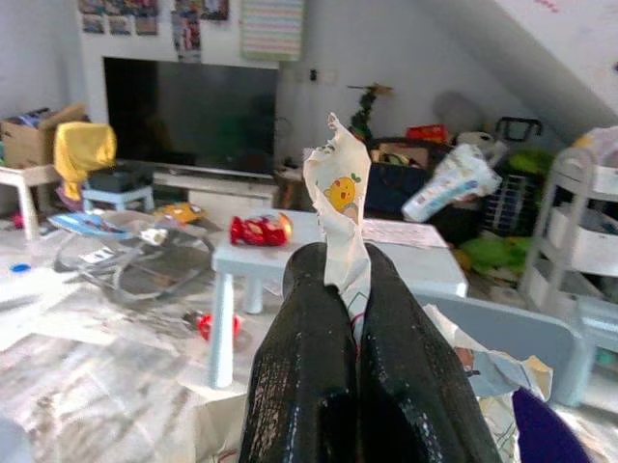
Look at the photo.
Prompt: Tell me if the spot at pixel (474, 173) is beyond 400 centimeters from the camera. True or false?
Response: False

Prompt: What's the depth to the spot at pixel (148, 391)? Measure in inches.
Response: Around 46.9 inches

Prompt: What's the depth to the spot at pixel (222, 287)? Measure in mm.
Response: Around 1118 millimeters

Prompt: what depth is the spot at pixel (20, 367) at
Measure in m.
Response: Around 1.229 meters

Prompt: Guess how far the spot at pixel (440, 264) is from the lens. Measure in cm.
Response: Around 115.5 centimeters

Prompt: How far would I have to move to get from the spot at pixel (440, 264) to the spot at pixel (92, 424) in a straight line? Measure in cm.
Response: Around 107.6 centimeters

